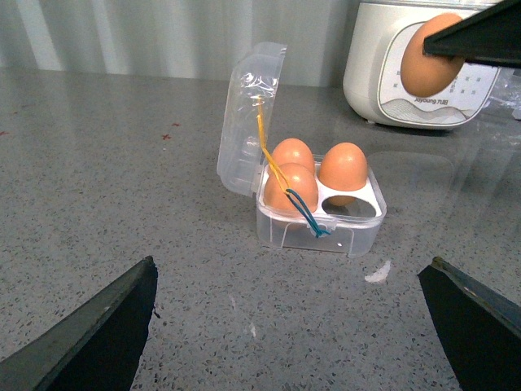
To aim the arm at the held egg @ x=429, y=65, jog it 9 centimetres right and 4 centimetres up.
Relative to my fingers, the box @ x=322, y=226 is on my right.
The axial distance from the jaws to the box @ x=322, y=226 is 11 centimetres.
The forward distance from the fingertips along the gripper's axis to the held egg @ x=429, y=65 is 13 centimetres.
